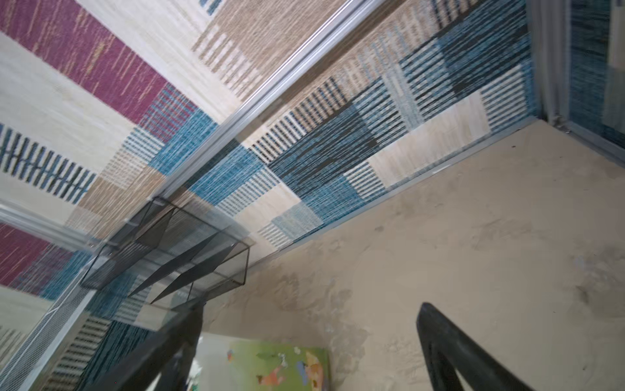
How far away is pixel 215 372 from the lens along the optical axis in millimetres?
276

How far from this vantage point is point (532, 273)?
324 millimetres

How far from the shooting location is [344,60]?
41.1cm

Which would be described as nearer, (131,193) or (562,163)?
(562,163)

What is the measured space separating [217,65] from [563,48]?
597 millimetres

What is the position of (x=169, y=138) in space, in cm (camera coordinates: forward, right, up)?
(49.7, -31.5, 11.5)

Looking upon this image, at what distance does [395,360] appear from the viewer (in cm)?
37.0

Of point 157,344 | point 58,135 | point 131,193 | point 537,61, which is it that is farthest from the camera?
point 131,193

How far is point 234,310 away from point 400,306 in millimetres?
544

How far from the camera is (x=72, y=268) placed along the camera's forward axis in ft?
2.21

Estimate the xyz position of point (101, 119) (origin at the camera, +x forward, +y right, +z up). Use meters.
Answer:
(0.457, -0.432, 0.144)

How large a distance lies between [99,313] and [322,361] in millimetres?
725

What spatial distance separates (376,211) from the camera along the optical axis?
57.3 centimetres

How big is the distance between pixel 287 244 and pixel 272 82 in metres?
0.51

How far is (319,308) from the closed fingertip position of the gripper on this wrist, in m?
0.47

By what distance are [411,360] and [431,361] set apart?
0.35m

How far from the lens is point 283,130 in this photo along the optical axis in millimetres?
499

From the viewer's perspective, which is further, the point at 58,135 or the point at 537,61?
the point at 58,135

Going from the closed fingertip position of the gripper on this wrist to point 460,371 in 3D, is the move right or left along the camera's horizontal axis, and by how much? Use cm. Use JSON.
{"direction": "right", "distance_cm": 4.9}

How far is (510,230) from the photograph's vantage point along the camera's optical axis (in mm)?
369

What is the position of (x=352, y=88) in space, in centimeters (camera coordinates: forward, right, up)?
(44.4, 8.8, 19.7)

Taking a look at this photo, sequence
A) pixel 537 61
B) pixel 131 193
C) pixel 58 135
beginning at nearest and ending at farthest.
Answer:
pixel 537 61
pixel 58 135
pixel 131 193

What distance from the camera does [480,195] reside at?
1.414ft

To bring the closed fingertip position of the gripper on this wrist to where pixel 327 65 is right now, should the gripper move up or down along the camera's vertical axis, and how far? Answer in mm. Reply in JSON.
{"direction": "up", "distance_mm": 276}

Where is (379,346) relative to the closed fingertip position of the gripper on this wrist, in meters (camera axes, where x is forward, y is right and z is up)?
(0.302, 0.128, -0.208)

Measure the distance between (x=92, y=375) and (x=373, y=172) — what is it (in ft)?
3.06

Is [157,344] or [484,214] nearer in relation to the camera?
[157,344]
